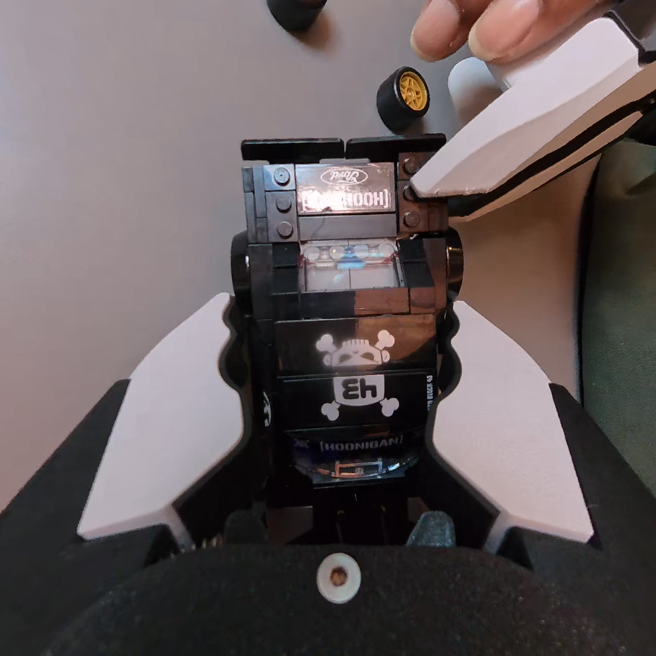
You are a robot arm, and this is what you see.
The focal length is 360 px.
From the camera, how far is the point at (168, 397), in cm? 8.4
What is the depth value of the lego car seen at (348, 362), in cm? 10.8
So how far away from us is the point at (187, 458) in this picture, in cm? 7.0
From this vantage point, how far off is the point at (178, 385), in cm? 8.7
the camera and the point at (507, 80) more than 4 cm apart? Yes.
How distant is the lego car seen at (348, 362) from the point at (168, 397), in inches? 1.9
